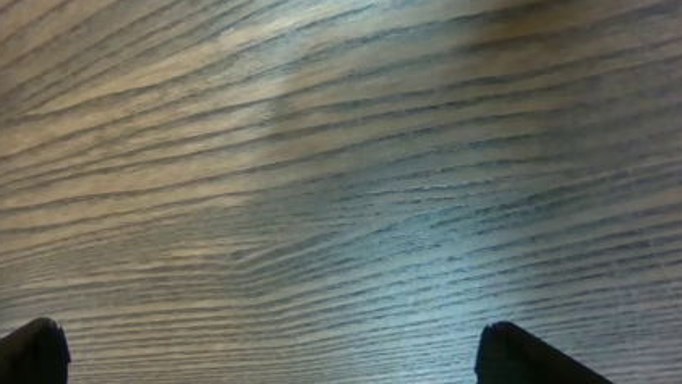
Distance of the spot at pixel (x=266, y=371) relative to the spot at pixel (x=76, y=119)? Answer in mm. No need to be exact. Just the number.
121
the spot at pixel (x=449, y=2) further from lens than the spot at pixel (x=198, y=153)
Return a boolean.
false
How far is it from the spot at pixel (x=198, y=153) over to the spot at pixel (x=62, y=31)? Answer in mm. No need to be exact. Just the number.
63
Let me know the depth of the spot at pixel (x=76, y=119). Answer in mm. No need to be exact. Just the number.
179
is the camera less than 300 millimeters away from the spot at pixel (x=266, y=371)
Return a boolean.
true
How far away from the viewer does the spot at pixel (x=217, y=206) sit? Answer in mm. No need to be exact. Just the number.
183
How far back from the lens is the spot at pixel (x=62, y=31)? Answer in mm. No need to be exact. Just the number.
166
